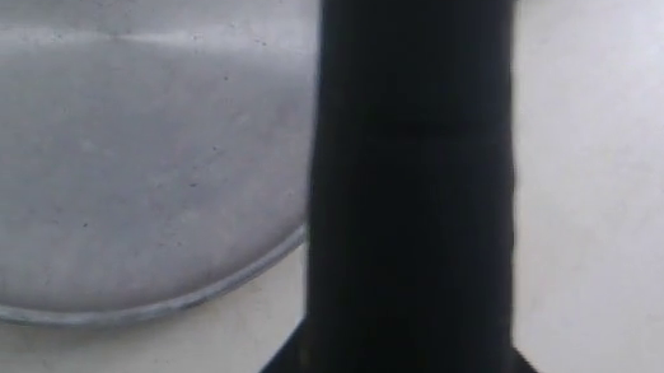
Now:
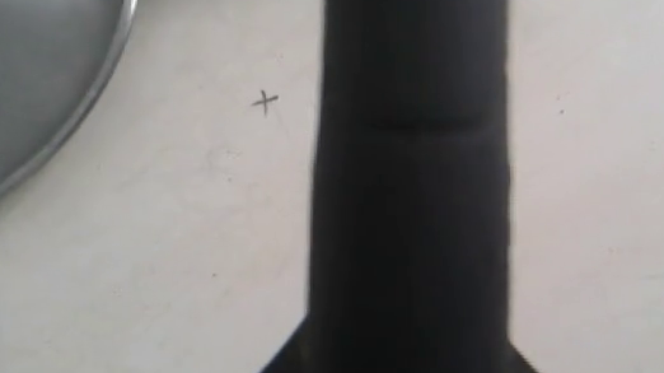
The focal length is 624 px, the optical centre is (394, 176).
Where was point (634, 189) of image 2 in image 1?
out of view
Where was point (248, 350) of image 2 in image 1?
out of view
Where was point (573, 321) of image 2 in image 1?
out of view
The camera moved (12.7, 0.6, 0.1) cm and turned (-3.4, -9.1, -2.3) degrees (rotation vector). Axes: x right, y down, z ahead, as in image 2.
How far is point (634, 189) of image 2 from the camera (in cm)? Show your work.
Match in image 1: out of view, so can't triangulate
Depth ≈ 23.1 cm
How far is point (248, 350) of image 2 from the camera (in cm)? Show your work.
Match in image 1: out of view, so can't triangulate
Depth ≈ 22.2 cm
